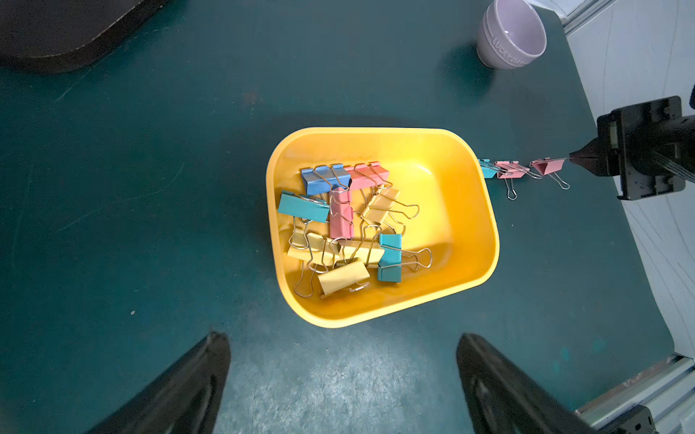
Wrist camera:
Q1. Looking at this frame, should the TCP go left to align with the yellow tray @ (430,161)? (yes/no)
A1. no

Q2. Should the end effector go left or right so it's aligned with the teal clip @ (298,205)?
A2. left

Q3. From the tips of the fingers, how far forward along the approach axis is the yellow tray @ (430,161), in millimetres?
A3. 247 millimetres

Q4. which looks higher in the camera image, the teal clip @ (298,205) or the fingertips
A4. the teal clip @ (298,205)

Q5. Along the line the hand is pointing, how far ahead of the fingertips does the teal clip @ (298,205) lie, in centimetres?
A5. 15.5 centimetres

